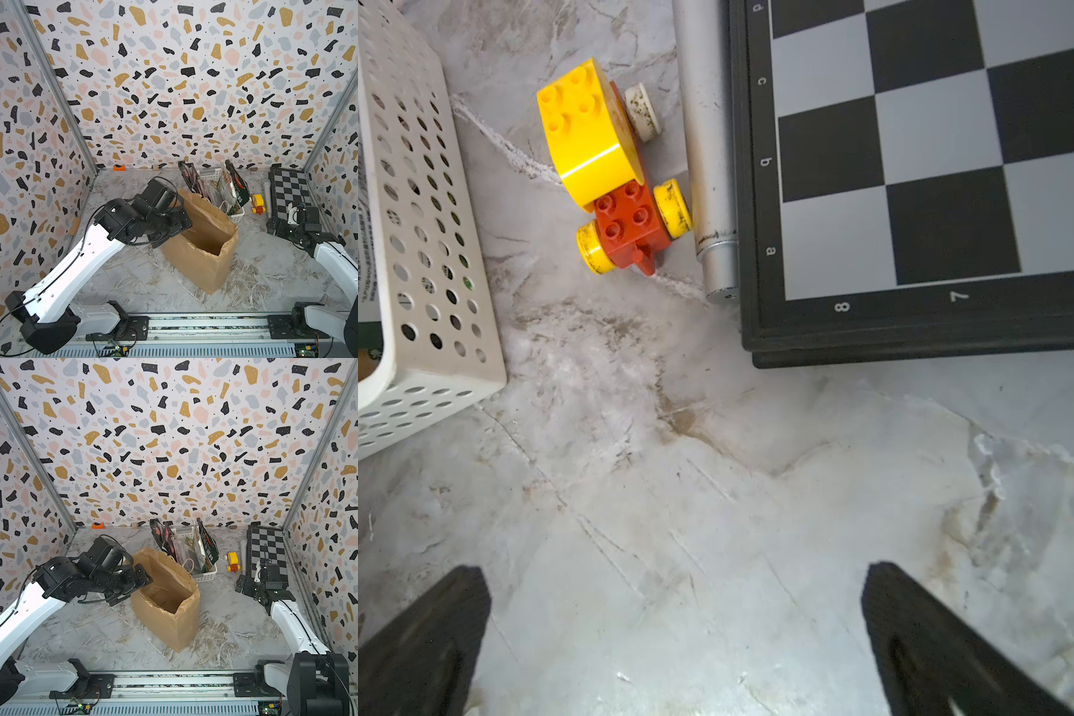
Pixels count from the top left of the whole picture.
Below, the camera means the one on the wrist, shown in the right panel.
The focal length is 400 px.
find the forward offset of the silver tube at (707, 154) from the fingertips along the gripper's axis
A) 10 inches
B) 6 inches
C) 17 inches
B
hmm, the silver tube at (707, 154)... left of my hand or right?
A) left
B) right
B
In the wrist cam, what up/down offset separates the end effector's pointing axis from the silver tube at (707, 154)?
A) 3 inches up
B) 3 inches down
A
